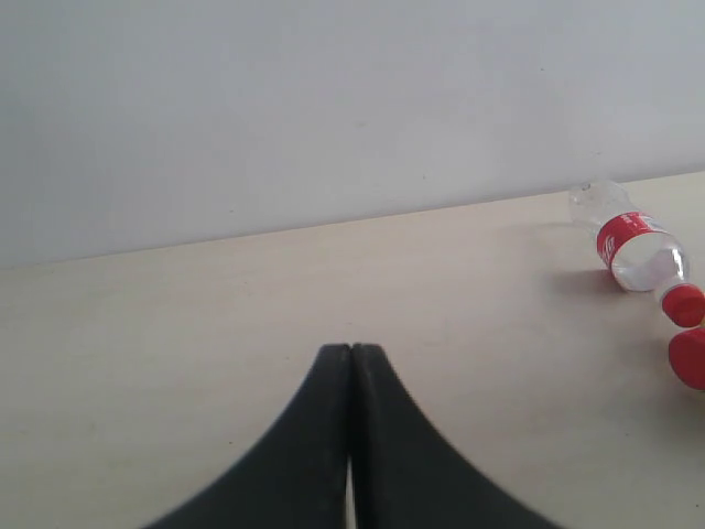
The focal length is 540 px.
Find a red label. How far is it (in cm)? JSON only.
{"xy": [632, 225], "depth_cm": 50.2}
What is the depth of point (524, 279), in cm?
54.6
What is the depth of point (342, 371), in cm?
10.0
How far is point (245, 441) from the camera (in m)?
0.38
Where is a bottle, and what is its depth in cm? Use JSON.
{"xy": [644, 258], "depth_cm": 47.7}
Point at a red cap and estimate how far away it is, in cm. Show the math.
Pixel: (686, 347)
Endpoints: (686, 331), (686, 385)
Size in the image = 385 − 331 = 54 px
Physical size ≈ 3.8 cm
Distance from the camera = focal length × physical size ÷ size in the image = 540 × 3.8 ÷ 54 = 38.0 cm
